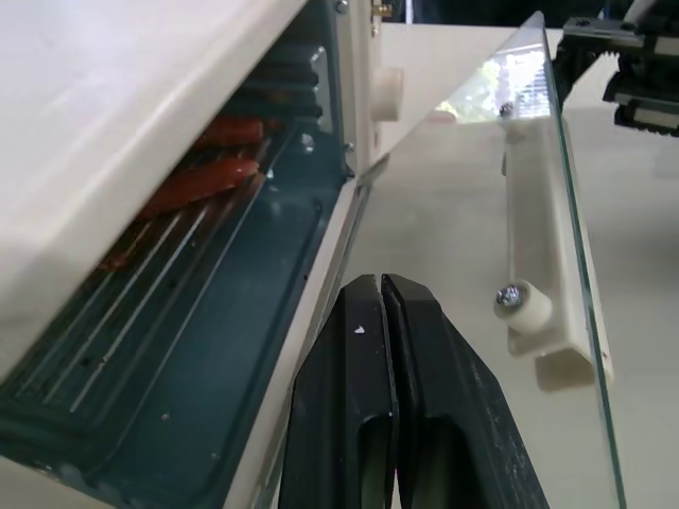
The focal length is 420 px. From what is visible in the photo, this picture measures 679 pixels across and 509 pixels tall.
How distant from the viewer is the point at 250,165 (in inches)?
9.32

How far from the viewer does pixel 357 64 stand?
24.6 cm

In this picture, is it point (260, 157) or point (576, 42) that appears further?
point (260, 157)

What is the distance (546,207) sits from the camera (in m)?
0.135

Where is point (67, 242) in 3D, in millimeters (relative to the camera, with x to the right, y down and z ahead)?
(-43, -2, 65)

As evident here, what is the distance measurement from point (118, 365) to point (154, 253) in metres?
0.059

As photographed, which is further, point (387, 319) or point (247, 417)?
point (247, 417)

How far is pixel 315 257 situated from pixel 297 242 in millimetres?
32

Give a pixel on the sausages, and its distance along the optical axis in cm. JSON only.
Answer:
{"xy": [207, 175], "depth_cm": 22.8}

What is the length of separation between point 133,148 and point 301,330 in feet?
0.477

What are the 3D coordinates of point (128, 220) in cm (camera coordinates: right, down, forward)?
(-3.9, -0.6, 7.6)

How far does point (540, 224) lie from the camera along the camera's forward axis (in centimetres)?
13.3

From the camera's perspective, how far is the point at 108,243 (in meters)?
0.071

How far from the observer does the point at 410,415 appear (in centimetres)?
6.0

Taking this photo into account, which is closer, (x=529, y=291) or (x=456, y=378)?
(x=456, y=378)

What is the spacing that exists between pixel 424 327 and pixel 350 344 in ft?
0.044

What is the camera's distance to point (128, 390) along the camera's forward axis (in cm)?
18.7

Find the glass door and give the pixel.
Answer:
(561, 211)

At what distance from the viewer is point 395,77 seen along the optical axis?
0.279 metres
